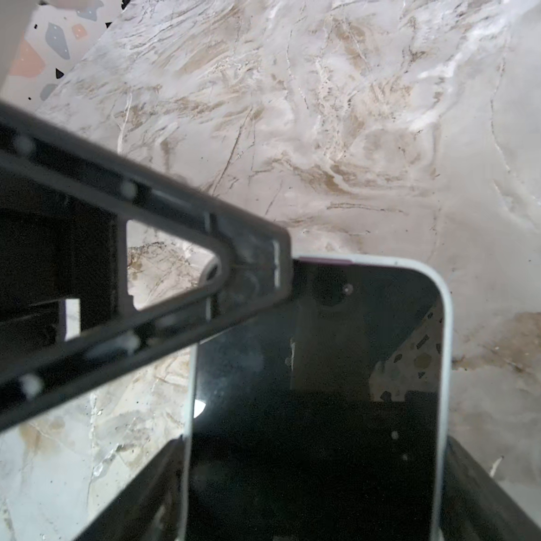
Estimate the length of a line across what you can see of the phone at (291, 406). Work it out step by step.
Actual span ≈ 7.2 cm
Edges: (188, 401), (446, 415)
Span in pixels = √((446 − 188)² + (415 − 401)²) = 258 px
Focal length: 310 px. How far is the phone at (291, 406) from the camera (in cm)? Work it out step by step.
Depth = focal length × actual span ÷ span in pixels = 310 × 7.2 ÷ 258 = 8.7 cm
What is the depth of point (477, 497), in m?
0.070
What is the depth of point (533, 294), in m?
0.171
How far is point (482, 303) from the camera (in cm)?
17.7
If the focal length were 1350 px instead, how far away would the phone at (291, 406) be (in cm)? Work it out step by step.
Depth = focal length × actual span ÷ span in pixels = 1350 × 7.2 ÷ 258 = 37.7 cm
